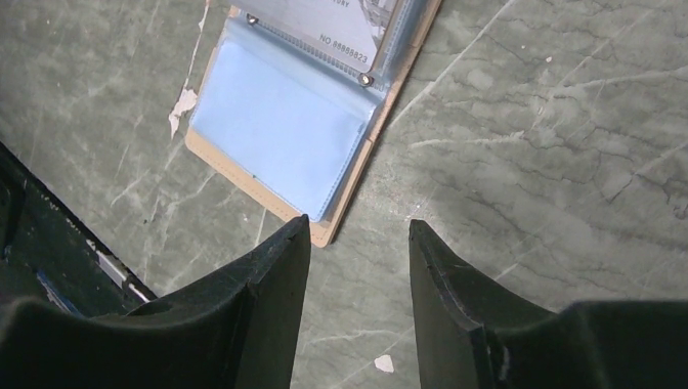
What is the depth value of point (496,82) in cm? 16.3
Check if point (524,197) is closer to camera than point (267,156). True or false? True
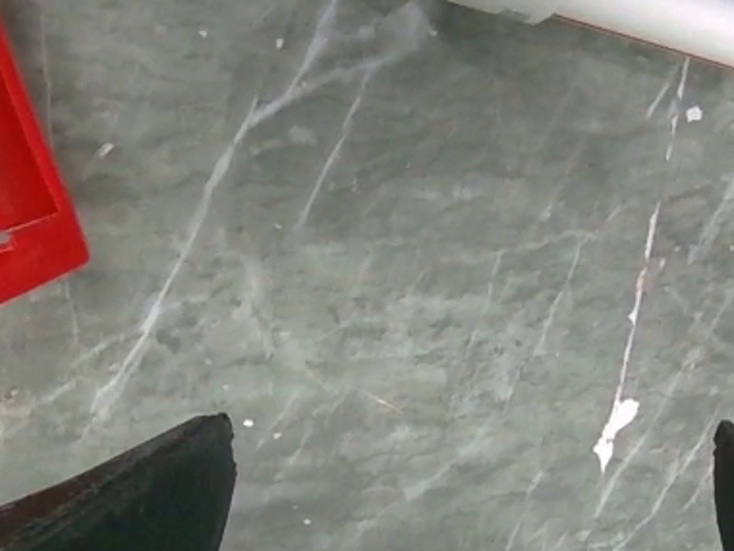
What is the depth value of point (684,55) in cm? 30.0
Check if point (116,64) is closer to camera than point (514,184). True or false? True
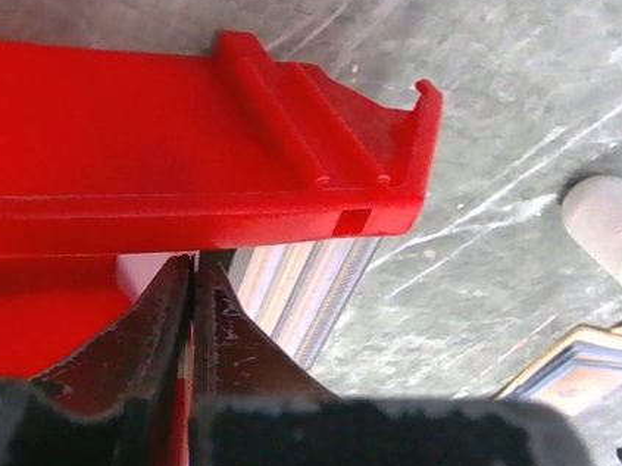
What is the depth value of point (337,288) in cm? 19.5
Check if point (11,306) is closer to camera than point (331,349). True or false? True
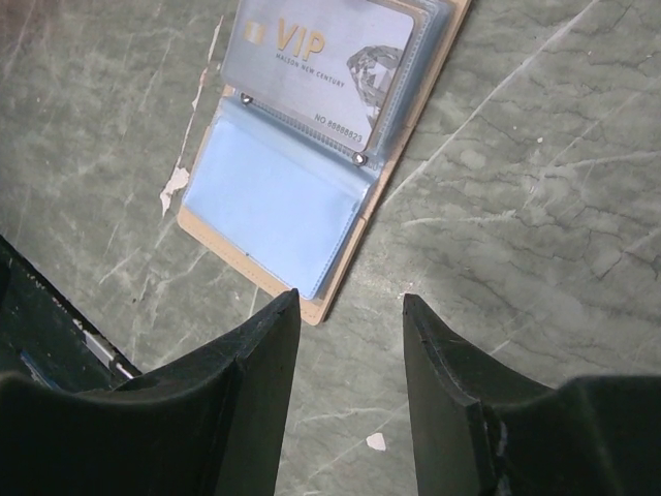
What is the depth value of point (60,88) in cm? 31.6
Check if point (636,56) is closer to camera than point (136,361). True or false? True
